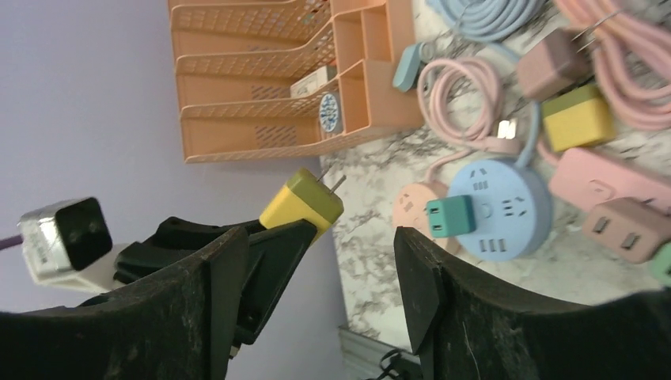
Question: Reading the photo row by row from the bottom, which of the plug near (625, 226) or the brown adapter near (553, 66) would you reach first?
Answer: the plug

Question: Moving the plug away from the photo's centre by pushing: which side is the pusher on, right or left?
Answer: left

